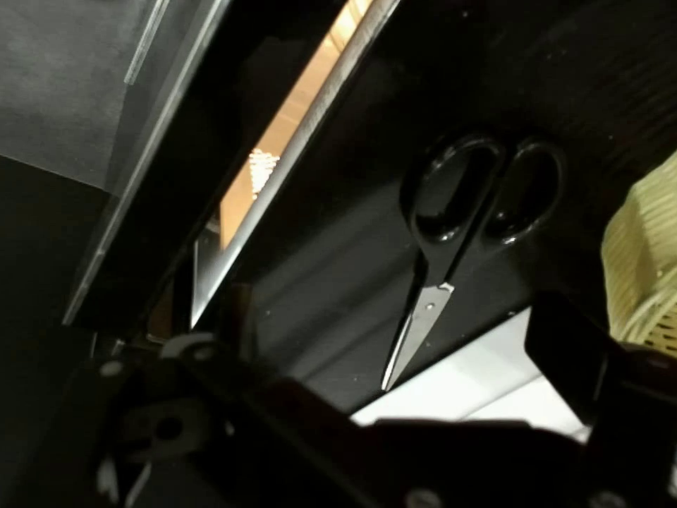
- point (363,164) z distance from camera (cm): 18.7
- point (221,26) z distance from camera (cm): 14.5
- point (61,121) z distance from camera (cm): 48.1
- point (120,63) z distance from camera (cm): 45.6
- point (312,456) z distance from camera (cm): 8.0
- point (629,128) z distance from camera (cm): 19.8
